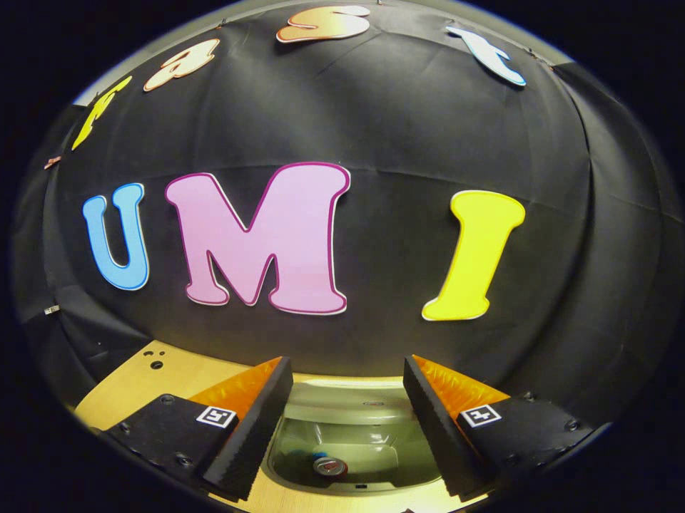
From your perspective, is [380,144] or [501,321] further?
[501,321]

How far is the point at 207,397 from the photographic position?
7.5 centimetres

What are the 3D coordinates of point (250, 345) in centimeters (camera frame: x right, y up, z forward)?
(-23.5, -25.2, 50.5)

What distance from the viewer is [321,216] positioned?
1.145ft

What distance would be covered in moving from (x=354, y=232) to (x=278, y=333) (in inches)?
11.91

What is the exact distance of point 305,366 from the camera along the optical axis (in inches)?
21.06

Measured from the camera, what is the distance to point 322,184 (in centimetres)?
32.9

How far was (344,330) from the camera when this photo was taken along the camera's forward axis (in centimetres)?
44.5

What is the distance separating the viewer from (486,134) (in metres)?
0.278

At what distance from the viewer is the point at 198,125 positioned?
0.290 meters

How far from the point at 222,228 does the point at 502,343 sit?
2.336 feet

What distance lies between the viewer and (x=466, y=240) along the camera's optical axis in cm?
34.5

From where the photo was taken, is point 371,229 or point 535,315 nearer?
point 371,229

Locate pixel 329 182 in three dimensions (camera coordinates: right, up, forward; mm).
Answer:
(-20, 127, 327)

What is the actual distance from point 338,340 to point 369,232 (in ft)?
0.889

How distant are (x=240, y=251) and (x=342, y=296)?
20.5cm

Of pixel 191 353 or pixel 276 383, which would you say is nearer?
pixel 276 383
